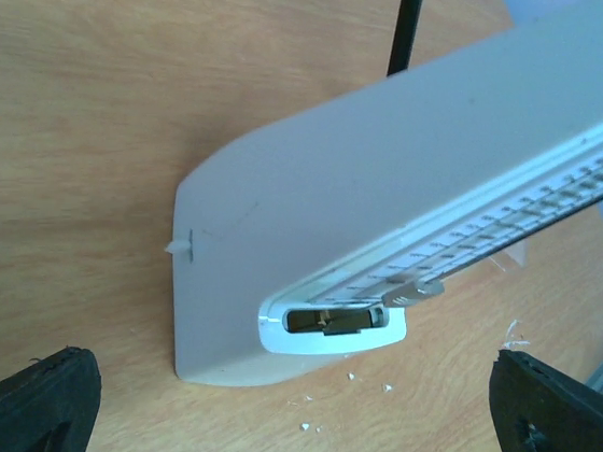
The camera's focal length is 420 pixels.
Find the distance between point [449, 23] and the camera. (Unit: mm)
~519 mm.
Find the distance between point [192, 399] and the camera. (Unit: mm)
~191 mm.
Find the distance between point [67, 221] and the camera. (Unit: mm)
~183 mm.
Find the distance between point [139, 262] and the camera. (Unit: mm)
~197 mm.
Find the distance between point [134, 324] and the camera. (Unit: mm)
~186 mm.
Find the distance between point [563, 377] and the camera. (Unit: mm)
~78 mm.
